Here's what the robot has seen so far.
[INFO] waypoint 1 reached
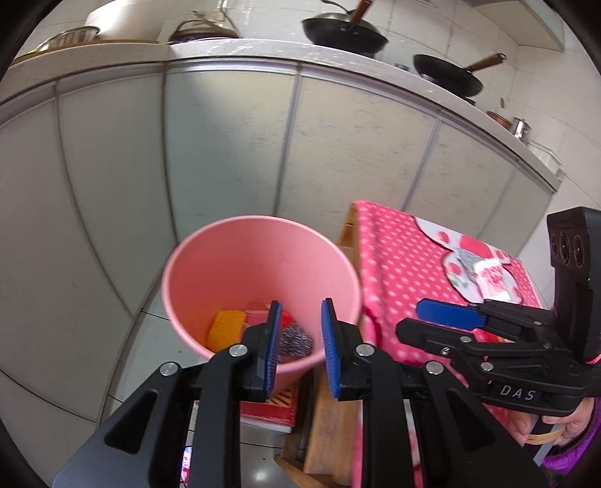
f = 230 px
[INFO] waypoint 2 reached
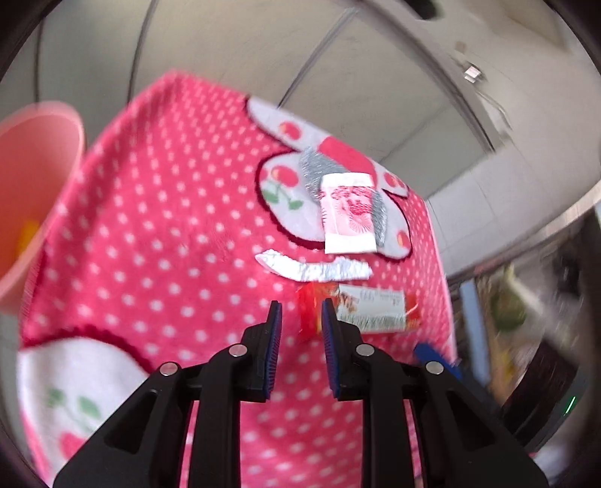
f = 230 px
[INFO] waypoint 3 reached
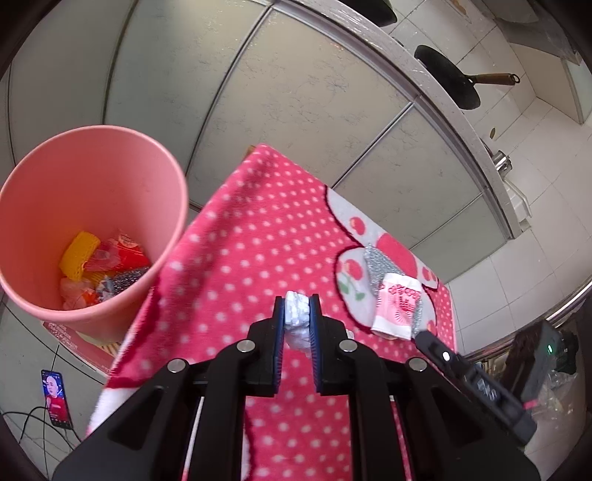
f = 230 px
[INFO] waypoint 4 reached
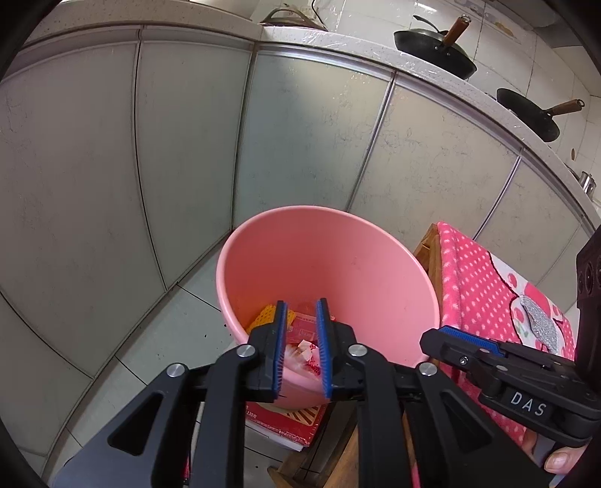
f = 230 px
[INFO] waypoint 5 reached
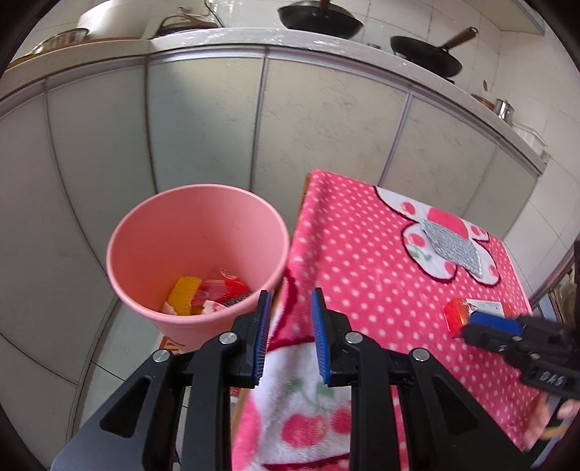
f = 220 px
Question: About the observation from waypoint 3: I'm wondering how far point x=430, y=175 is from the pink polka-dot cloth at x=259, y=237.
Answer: 550 mm

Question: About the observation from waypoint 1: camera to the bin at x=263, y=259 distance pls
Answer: 363 mm

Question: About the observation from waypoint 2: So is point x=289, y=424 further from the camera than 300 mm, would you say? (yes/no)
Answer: No

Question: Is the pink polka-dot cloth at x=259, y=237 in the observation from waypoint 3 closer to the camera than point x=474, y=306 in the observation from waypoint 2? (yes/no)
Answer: Yes

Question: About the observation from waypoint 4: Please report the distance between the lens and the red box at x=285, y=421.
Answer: 275 mm

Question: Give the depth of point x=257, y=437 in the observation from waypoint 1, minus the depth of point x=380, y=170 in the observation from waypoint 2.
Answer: 100 mm

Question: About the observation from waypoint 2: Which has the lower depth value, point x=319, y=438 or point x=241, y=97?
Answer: Point x=319, y=438

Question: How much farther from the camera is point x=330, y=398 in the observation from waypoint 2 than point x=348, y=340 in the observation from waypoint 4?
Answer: 62 mm

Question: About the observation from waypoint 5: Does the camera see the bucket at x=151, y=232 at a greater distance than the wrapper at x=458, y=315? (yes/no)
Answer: Yes

